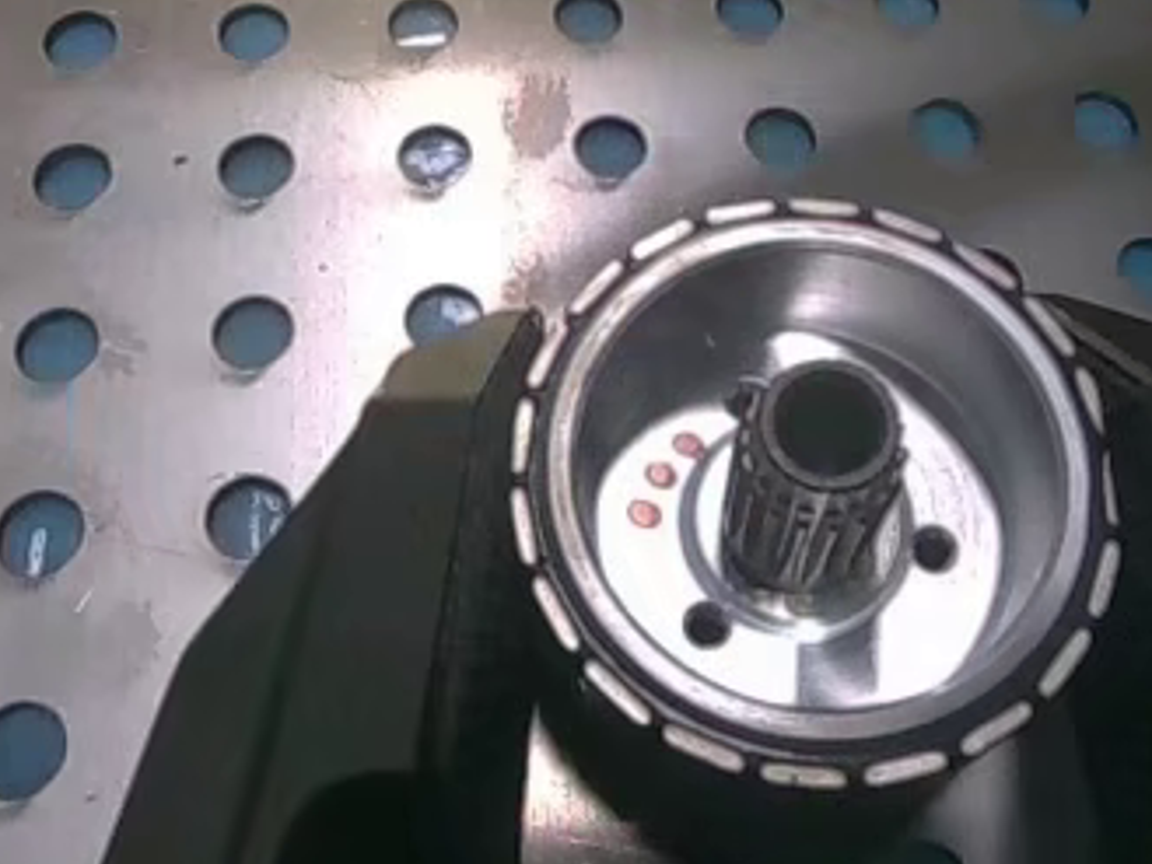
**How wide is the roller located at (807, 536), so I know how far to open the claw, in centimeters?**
roughly 4cm

